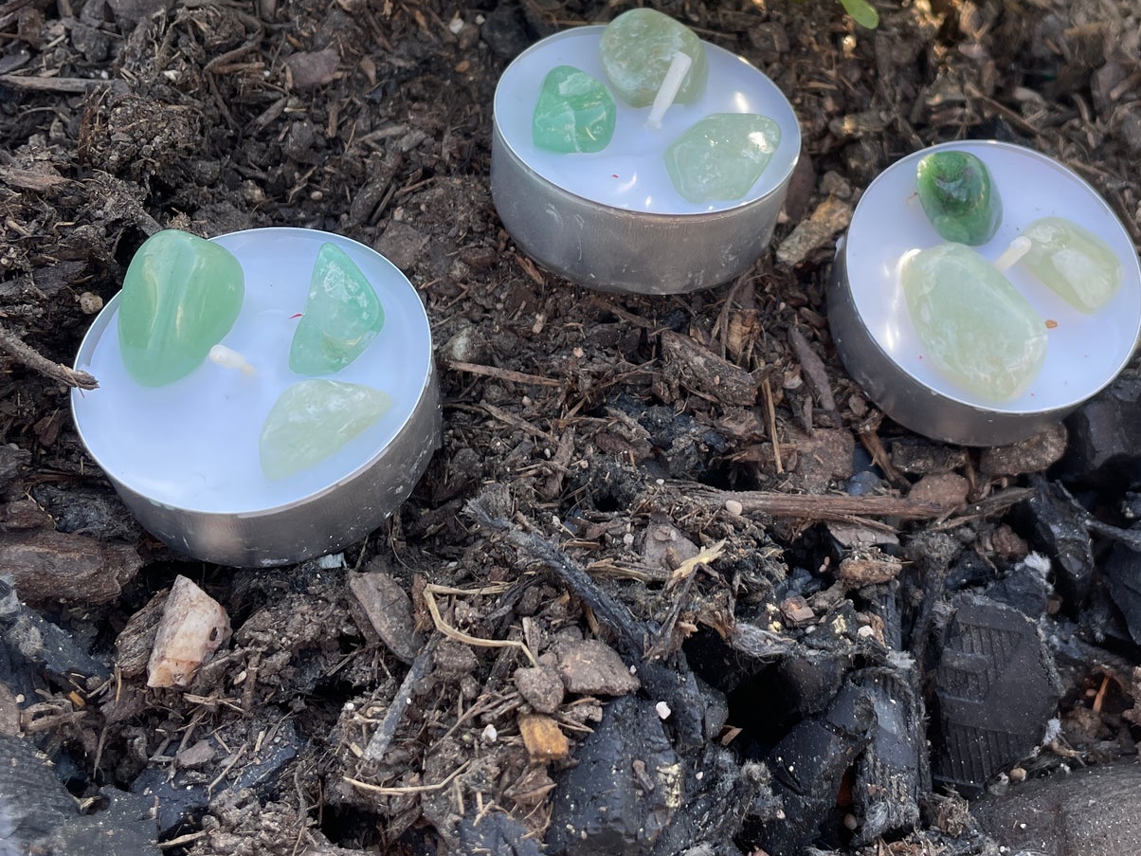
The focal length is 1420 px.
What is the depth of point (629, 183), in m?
0.17
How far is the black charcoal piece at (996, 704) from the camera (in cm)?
15.9
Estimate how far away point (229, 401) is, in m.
0.15
